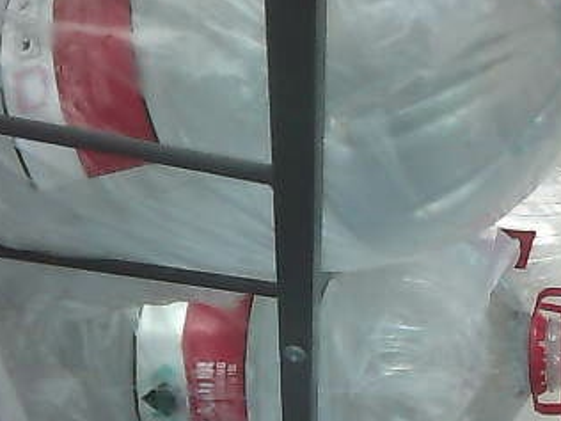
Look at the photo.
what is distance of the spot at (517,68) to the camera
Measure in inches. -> 15.6 in
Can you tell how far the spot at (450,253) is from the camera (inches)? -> 25.5 in
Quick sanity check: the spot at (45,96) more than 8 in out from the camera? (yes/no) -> Yes
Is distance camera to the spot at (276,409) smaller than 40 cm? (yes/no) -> No
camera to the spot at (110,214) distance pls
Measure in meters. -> 0.477 m
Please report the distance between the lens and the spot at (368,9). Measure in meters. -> 0.381 m
